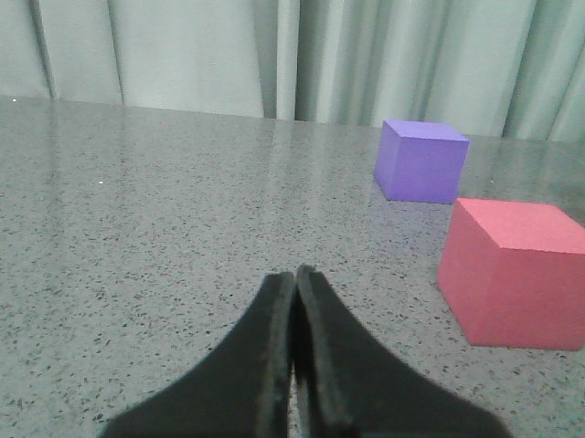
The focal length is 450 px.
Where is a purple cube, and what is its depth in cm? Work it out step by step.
Position in the image: (421, 154)
Endpoints: (377, 158), (462, 165)
Size in pixels = sqrt((462 - 377)^2 + (165 - 158)^2) = 85 px
Physical size: about 7.8 cm
Depth = focal length * physical size / size in pixels = 450 * 7.8 / 85 = 41.3 cm
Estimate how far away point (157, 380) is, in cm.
19.5
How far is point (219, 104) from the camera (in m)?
0.633
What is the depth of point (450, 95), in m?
0.656
